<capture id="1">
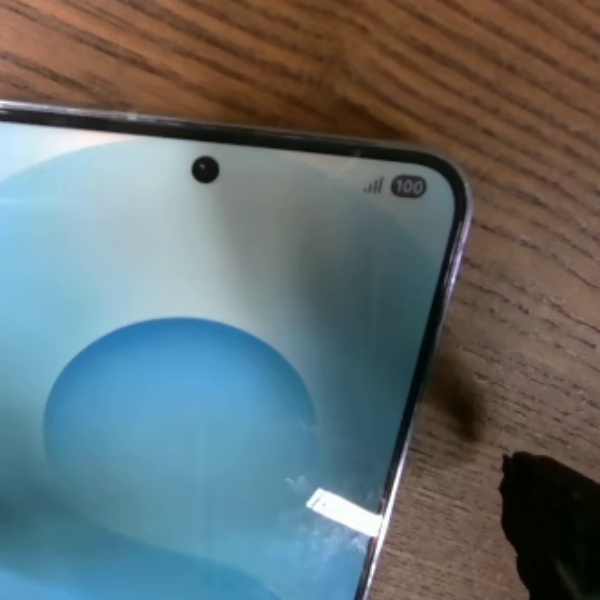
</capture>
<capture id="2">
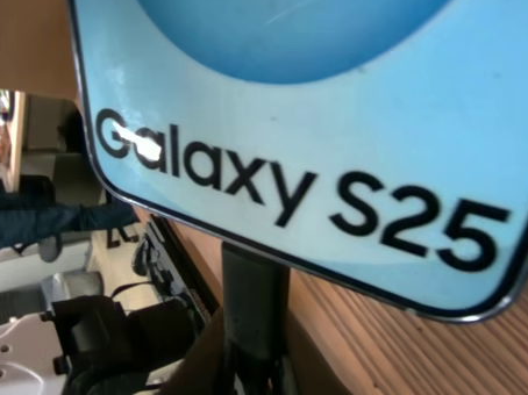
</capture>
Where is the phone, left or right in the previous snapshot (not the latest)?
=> Left.
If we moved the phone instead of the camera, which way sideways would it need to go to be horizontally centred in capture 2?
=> Left.
